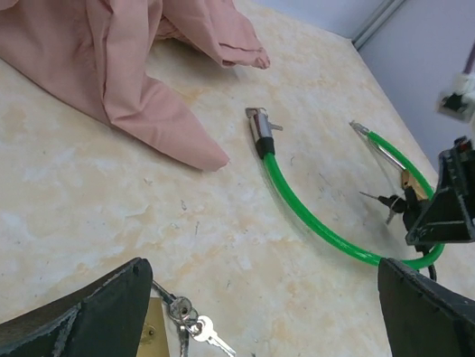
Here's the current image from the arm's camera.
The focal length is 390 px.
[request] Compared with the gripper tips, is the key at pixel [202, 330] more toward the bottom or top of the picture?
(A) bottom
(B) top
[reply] A
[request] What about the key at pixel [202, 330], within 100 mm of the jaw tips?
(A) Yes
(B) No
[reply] B
